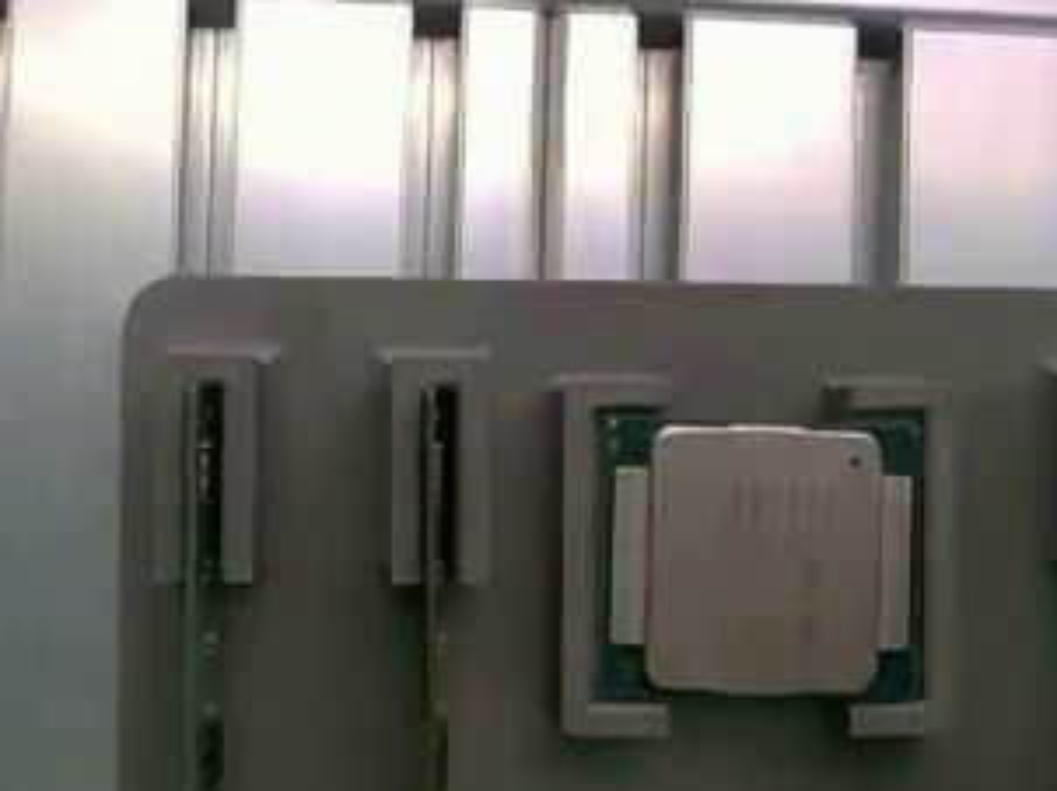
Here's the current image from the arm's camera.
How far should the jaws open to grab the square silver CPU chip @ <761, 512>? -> Approx. 3.8 cm.
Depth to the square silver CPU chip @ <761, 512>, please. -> Approx. 22.2 cm.
